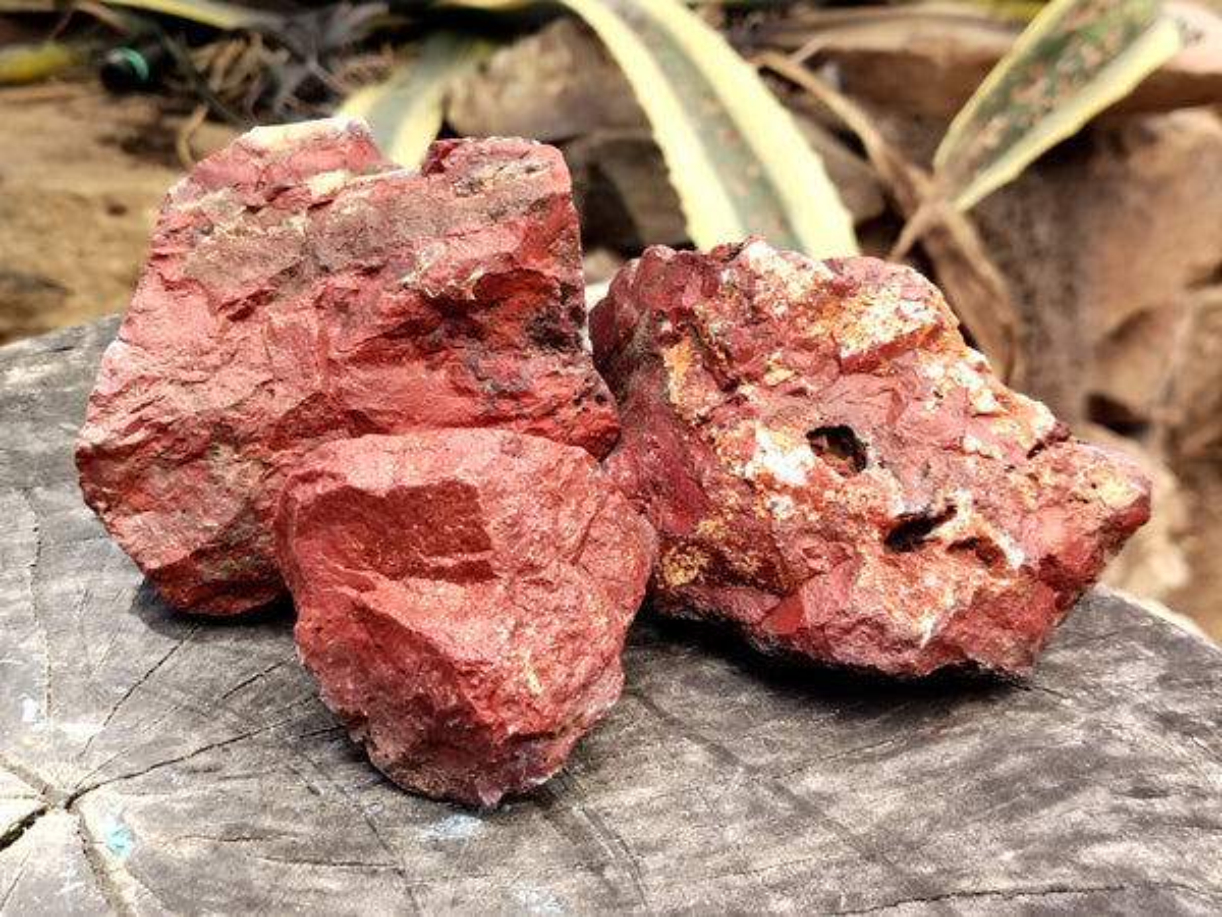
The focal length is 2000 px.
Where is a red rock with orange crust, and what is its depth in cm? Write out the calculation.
Location: (848, 463)
Endpoints: (591, 316), (1076, 598)
Apparent span = √((1076 - 591)² + (598 - 316)²) = 561 px
Real span ≈ 9.5 cm
Depth = focal length · real span / apparent span = 2000 · 9.5 / 561 = 33.9 cm
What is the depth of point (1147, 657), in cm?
34.9
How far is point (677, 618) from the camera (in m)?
0.349
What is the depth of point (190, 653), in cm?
33.5
